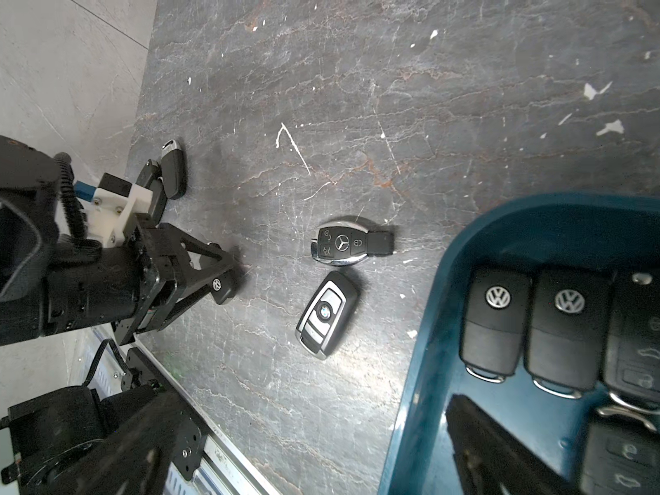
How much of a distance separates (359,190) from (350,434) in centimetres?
19.8

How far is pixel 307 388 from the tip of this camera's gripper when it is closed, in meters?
0.19

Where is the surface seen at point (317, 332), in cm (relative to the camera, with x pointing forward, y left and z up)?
(24.3, 1.2, -7.0)

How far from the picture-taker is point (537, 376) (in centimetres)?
16.6

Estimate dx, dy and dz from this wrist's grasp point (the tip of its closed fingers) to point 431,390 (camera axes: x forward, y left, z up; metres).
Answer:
(0.097, -0.073, -0.040)

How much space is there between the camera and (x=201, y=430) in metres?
0.33

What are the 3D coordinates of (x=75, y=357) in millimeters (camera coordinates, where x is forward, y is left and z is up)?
(543, 524, -212)

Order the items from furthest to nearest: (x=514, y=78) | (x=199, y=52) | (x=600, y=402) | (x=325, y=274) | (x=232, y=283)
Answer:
1. (x=199, y=52)
2. (x=232, y=283)
3. (x=325, y=274)
4. (x=514, y=78)
5. (x=600, y=402)

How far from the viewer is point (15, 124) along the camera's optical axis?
1.318 ft

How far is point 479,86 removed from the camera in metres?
0.20

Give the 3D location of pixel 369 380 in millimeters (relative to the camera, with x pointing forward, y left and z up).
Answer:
(234, -33, -104)

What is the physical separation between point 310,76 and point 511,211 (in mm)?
231

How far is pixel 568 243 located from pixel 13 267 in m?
0.31

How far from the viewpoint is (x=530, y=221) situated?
0.15m

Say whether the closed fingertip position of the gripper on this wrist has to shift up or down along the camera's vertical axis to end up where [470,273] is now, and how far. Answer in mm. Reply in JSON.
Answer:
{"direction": "up", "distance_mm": 35}

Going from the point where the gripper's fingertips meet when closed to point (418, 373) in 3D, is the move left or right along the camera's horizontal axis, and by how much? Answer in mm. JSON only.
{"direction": "right", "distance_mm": 52}

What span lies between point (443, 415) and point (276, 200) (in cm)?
23.0

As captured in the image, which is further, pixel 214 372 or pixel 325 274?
pixel 214 372

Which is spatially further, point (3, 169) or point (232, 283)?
point (232, 283)

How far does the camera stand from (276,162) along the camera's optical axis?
0.30 meters

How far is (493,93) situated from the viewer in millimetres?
200

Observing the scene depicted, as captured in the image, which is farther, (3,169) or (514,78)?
(514,78)

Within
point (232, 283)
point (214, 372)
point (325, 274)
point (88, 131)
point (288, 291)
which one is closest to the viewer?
point (325, 274)

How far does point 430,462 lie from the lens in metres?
0.21

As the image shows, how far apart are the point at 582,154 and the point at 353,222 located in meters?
0.15

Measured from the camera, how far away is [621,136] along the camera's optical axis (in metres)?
0.17
